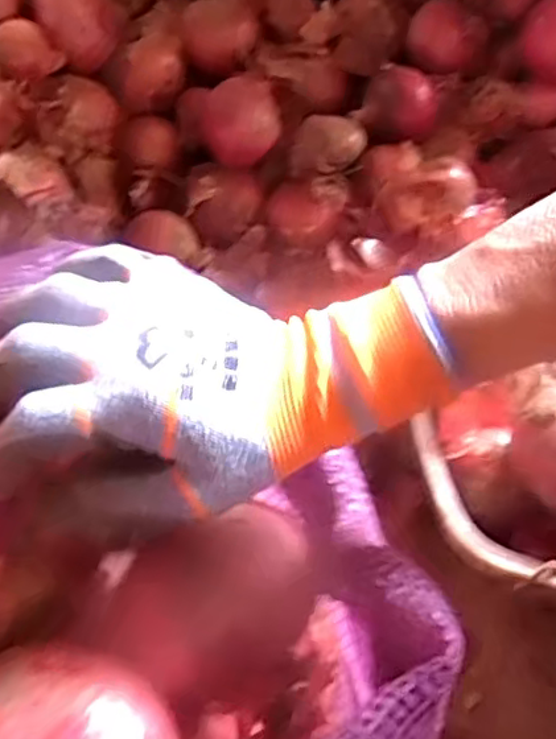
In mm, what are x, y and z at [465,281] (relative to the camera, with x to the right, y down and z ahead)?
(67, -34, 272)

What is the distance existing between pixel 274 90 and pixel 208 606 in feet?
1.833

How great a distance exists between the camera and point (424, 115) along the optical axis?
755 millimetres

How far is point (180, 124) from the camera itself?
78.7 centimetres

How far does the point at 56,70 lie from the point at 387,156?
13.62 inches

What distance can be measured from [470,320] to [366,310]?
0.039m

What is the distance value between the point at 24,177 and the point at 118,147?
0.497 ft

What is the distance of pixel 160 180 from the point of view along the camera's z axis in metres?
0.714

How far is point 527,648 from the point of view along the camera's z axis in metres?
0.587

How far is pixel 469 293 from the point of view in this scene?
26.7 centimetres

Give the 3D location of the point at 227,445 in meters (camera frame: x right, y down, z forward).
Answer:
(-0.018, 0.023, 0.257)

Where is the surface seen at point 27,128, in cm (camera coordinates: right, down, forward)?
(-23.8, -23.1, 66.1)

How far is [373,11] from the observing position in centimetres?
78.5

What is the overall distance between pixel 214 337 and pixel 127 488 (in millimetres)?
60

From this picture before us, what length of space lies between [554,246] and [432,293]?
44mm

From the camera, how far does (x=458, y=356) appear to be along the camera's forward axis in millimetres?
266

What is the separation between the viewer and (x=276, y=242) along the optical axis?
2.411ft

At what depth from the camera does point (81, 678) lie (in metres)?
0.272
